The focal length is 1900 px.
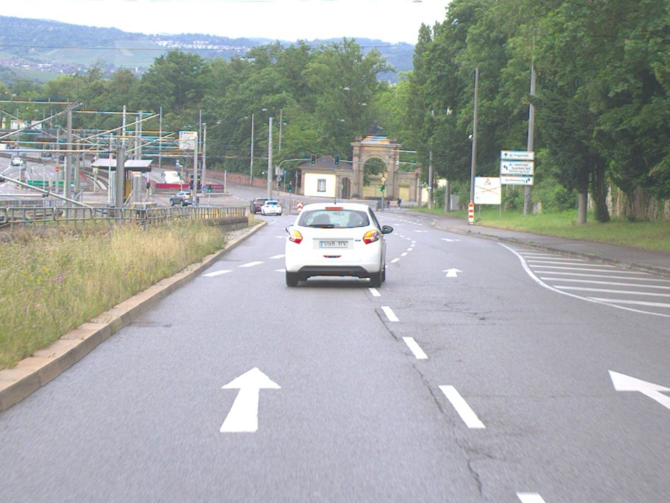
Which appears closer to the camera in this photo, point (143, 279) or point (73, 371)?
point (73, 371)

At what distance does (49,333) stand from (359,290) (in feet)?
44.3

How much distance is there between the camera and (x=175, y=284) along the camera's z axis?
29.0 meters

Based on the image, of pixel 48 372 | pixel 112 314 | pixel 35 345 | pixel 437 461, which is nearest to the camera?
pixel 437 461

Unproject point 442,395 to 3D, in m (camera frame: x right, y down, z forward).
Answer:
(0.83, 1.10, 14.59)

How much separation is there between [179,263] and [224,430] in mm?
21744

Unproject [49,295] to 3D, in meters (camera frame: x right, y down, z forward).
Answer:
(-2.94, 0.45, 19.54)

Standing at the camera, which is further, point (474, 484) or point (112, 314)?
point (112, 314)

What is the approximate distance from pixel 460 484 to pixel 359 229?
868 inches

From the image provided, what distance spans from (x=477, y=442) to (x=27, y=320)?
270 inches

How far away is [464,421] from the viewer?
42.4ft

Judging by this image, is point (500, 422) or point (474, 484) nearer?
point (474, 484)

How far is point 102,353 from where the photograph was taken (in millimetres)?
18268

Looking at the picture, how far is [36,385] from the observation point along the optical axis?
47.0 ft

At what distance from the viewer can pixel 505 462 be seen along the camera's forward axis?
35.7 ft

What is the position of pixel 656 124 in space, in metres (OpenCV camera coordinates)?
(10.97, -4.30, 64.66)

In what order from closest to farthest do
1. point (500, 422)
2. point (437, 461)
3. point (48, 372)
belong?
point (437, 461), point (500, 422), point (48, 372)

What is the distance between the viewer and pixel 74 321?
19.3 meters

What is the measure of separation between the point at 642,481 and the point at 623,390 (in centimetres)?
494

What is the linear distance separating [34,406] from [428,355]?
5.89 m

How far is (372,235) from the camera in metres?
32.0

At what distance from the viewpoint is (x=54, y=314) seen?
685 inches

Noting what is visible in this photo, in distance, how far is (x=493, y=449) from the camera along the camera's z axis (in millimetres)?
11460
